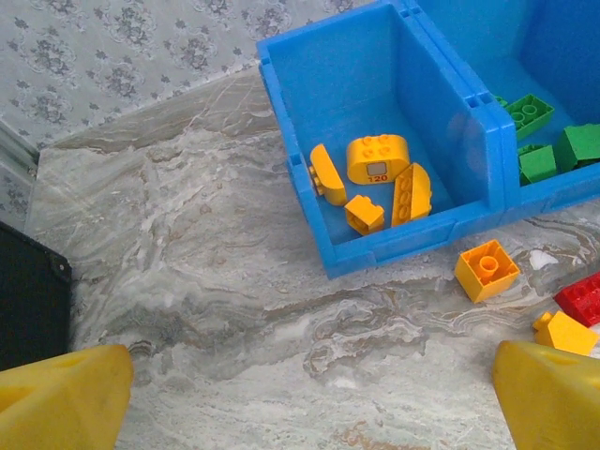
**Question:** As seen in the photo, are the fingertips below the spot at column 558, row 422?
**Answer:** no

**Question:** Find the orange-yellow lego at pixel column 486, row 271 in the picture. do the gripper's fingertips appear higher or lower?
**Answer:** lower

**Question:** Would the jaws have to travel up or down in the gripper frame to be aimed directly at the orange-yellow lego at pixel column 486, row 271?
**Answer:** down

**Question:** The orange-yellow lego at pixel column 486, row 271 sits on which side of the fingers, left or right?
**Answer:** right

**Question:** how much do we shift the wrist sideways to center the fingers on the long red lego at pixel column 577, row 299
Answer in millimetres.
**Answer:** right 207

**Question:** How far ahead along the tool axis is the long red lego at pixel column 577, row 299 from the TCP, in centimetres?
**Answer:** 16.1

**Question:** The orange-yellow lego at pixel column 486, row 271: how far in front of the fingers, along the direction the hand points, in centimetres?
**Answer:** 17.4

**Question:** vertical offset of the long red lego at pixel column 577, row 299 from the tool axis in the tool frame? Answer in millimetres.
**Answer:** down 100

